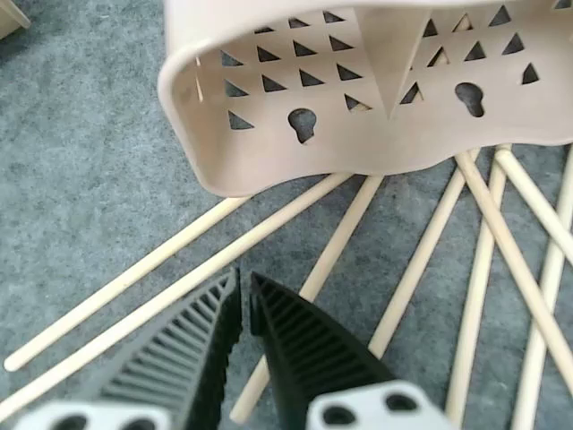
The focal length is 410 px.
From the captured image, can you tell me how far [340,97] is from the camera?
149 mm

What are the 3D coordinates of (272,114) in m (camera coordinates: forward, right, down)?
(0.147, -0.002, -0.035)

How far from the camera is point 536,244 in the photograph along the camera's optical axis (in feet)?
0.477

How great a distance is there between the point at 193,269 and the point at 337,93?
0.082 meters

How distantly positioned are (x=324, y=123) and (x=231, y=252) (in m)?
0.057

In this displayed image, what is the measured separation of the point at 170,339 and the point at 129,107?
0.313 ft

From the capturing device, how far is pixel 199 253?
143mm

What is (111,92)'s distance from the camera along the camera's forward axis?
0.154 m

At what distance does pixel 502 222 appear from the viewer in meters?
0.142

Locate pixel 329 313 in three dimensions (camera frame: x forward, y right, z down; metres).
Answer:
(0.142, 0.018, 0.036)

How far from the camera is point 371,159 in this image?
14.4 centimetres

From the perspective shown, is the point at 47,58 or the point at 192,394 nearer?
the point at 192,394

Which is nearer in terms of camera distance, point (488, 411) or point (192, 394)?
point (192, 394)

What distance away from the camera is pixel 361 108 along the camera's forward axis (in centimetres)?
15.0

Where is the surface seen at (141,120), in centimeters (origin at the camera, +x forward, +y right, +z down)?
(15.2, -5.1, -3.4)

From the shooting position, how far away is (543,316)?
0.138 m

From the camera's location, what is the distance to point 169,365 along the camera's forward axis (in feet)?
0.281

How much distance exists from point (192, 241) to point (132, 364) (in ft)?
0.201

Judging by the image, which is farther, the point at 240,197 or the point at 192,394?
the point at 240,197

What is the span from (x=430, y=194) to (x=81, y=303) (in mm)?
128

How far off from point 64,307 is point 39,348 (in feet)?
0.049
